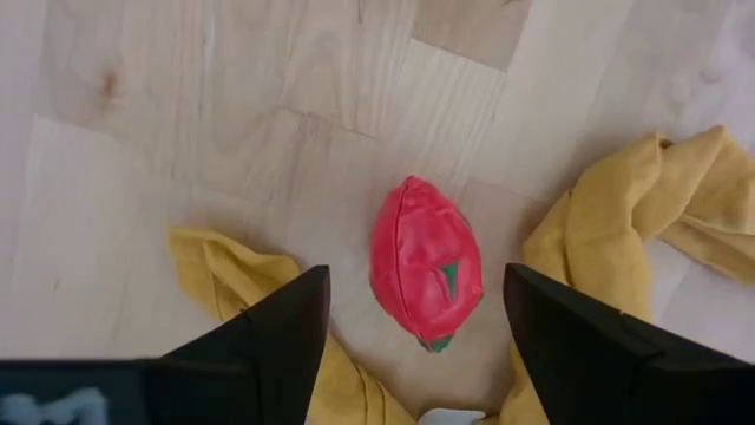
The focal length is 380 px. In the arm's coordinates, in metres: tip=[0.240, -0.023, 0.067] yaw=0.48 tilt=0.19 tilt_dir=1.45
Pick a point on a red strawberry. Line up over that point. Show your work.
Red strawberry: pixel (427, 262)
Where the gripper would land: (395, 242)
Error right in the picture ≈ 0.012 m
Error up in the picture ≈ -0.007 m
Picture right, in the arm's axes = (cos(yaw), sin(yaw)) = (cos(0.48), sin(0.48)) = (0.887, 0.462)
Picture up, in the arm's axes = (-sin(yaw), cos(yaw)) = (-0.462, 0.887)
Move = error right × picture right + error up × picture up = 0.012 × (0.887, 0.462) + (-0.007) × (-0.462, 0.887) = (0.014, -0.001) m
Target = tip + move = (0.240, -0.023) + (0.014, -0.001) = (0.254, -0.024) m
Length of the move = √(0.014² + (-0.001)²) = 0.014 m
Lined up to begin with (within 0.02 m)? 0.014 < 0.02, so yes
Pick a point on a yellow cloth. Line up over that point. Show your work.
Yellow cloth: pixel (643, 224)
Where the gripper would land: (395, 242)
Error right in the picture ≈ 0.117 m
Error up in the picture ≈ 0.001 m
Picture right, in the arm's axes = (cos(yaw), sin(yaw)) = (cos(0.48), sin(0.48)) = (0.887, 0.462)
Picture up, in the arm's axes = (-sin(yaw), cos(yaw)) = (-0.462, 0.887)
Move = error right × picture right + error up × picture up = 0.117 × (0.887, 0.462) + 0.001 × (-0.462, 0.887) = (0.103, 0.055) m
Target = tip + move = (0.240, -0.023) + (0.103, 0.055) = (0.343, 0.032) m
Length of the move = √(0.103² + 0.055²) = 0.117 m
Lined up to begin with (within 0.02 m)? 0.117 ≥ 0.02, so no
